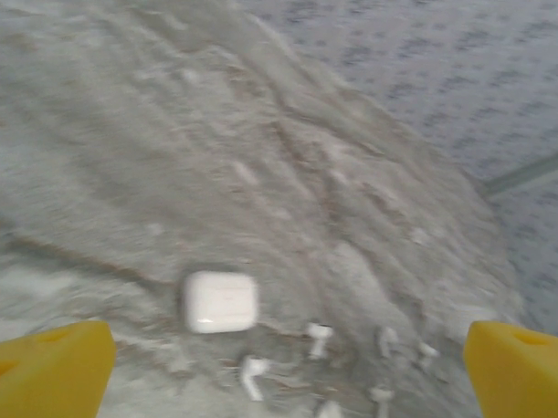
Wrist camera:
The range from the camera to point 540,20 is 509 millimetres.
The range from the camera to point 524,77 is 600 millimetres.
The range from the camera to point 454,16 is 501 millimetres.
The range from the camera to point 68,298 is 217 millimetres.
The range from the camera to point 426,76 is 591 millimetres.
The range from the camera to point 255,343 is 289 millimetres.
